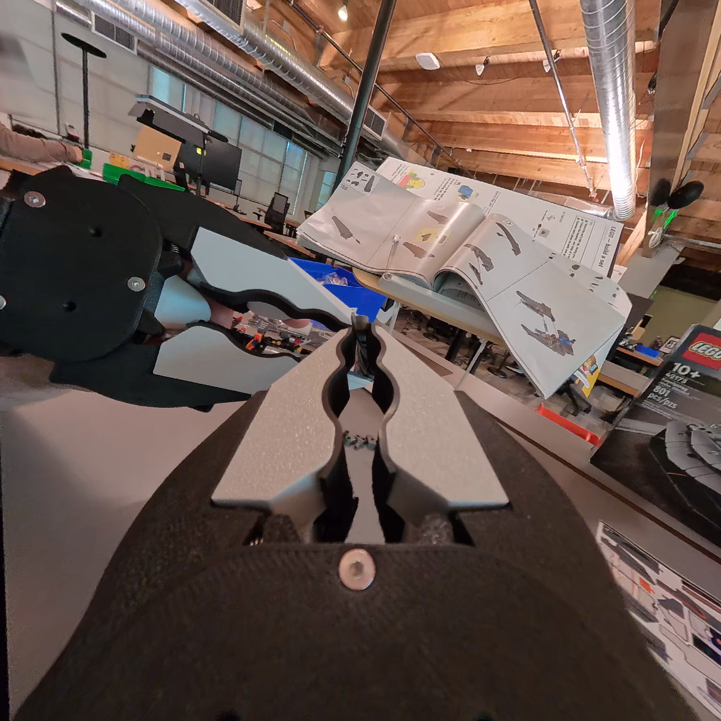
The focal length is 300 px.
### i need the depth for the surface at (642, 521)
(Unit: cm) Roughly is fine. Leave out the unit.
41

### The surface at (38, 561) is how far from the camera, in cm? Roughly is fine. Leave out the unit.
17

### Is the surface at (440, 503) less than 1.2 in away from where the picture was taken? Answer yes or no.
No

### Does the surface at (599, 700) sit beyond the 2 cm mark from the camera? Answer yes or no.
Yes

